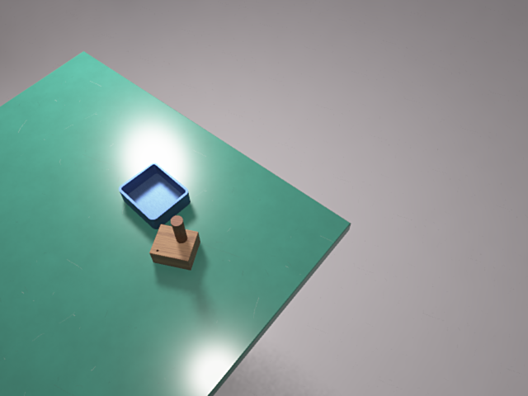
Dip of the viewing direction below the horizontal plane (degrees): 56
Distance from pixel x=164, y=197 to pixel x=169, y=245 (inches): 5.3
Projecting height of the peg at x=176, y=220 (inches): 2.4
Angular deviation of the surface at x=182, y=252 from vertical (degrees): 90
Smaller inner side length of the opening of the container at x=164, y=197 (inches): 3.4
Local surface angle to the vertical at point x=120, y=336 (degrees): 90
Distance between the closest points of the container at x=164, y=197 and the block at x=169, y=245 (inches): 0.7
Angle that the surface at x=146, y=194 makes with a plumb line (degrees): 90
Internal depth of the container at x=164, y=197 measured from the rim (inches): 1.3
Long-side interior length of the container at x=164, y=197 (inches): 3.9
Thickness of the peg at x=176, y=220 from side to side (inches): 0.8
